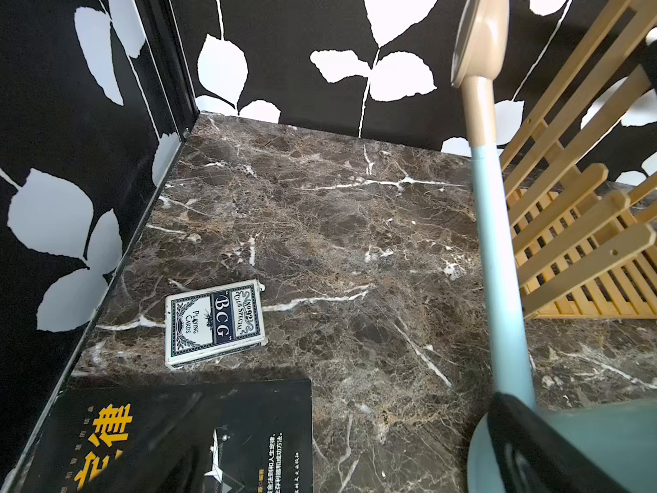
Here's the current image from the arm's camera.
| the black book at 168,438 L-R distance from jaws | left: 46 mm |
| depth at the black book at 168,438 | 73 mm |
